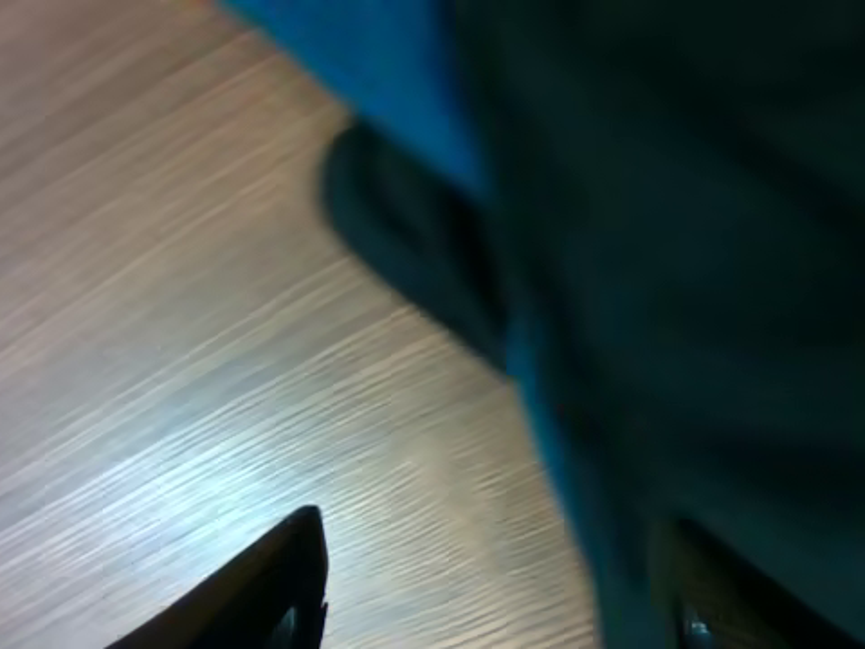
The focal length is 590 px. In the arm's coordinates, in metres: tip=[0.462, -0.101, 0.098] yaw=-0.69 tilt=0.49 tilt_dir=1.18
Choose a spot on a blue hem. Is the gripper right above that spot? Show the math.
Blue hem: at (381, 73)
Going straight down, the gripper lands at: (541, 453)
Gap right in the picture ≈ -0.051 m
Gap up in the picture ≈ 0.116 m
Picture right, in the arm's axes = (cos(yaw), sin(yaw)) = (cos(-0.69), sin(-0.69)) = (0.771, -0.637)
Picture up, in the arm's axes = (-sin(yaw), cos(yaw)) = (0.637, 0.771)
Move = gap right × picture right + gap up × picture up = -0.051 × (0.771, -0.637) + 0.116 × (0.637, 0.771) = (0.035, 0.122) m
Goal = tip + move = (0.462, -0.101) + (0.035, 0.122) = (0.497, 0.021) m
Length of the move = √(0.035² + 0.122²) = 0.127 m
Lined up (within 0.02 m)? 0.127 ≥ 0.02, so no
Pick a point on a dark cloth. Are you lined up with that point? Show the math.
Dark cloth: at (795, 271)
Going straight down, the gripper lands at: (541, 453)
Gap right in the picture ≈ 0.067 m
Gap up in the picture ≈ 0.050 m
Picture right, in the arm's axes = (cos(yaw), sin(yaw)) = (cos(-0.69), sin(-0.69)) = (0.771, -0.637)
Picture up, in the arm's axes = (-sin(yaw), cos(yaw)) = (0.637, 0.771)
Move = gap right × picture right + gap up × picture up = 0.067 × (0.771, -0.637) + 0.050 × (0.637, 0.771) = (0.084, -0.004) m
Goal = tip + move = (0.462, -0.101) + (0.084, -0.004) = (0.546, -0.105) m
Length of the move = √(0.084² + (-0.004)²) = 0.084 m
Lined up (within 0.02 m)? 0.084 ≥ 0.02, so no
